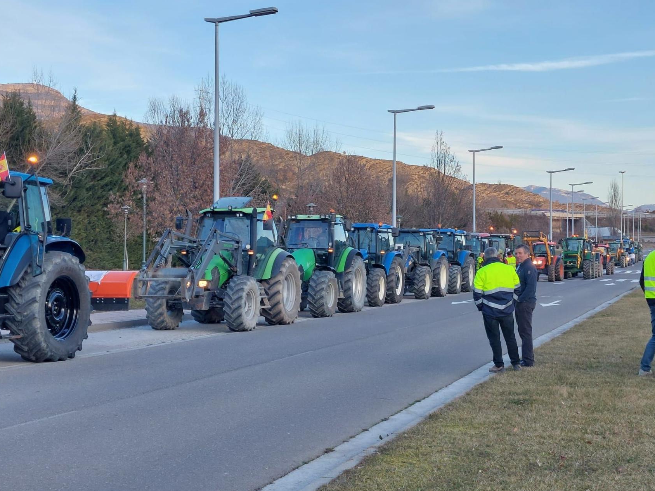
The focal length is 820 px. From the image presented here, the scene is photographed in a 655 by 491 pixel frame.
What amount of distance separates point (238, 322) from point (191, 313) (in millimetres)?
3892

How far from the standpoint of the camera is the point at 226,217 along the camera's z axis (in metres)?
17.1

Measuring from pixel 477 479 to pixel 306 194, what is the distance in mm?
38582

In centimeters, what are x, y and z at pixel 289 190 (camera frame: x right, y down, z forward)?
(-244, -350, 5202)

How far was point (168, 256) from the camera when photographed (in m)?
16.2

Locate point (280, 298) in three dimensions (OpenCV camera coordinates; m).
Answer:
(-0.99, 1.12, 17.07)

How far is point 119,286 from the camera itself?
16.0 metres

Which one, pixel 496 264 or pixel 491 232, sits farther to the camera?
pixel 491 232

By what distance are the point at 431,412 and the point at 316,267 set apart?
12928mm

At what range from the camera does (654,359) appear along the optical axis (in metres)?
11.7

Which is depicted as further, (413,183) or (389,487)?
(413,183)

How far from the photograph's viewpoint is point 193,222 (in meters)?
17.4

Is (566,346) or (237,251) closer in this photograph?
(566,346)

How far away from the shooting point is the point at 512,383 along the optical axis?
9.92 m

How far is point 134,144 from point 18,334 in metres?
35.8

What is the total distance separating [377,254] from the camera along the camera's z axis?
26.1m

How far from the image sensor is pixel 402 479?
5.87 m

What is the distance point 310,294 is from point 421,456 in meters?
13.3

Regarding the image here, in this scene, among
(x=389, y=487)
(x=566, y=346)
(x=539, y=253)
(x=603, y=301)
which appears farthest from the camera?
(x=539, y=253)

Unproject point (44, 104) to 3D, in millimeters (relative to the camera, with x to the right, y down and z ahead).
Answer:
(-13047, -6511, 37747)

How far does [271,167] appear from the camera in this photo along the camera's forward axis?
2208 inches

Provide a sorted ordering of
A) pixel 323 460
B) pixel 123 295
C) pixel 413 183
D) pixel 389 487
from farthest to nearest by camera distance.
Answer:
pixel 413 183, pixel 123 295, pixel 323 460, pixel 389 487

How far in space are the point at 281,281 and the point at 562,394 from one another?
8.88 m
